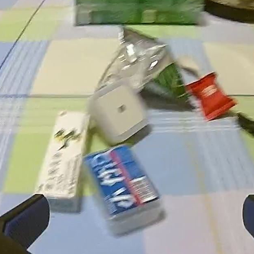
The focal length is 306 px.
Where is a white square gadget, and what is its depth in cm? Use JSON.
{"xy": [118, 113], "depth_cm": 35.1}
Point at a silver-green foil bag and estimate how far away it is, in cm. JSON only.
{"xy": [140, 64], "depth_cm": 41.2}
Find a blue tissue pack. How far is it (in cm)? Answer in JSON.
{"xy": [122, 180], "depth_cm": 28.5}
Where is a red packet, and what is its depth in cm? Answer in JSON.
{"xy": [210, 95], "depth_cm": 41.6}
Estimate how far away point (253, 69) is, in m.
0.524
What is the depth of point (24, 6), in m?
0.659
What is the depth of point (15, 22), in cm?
59.5
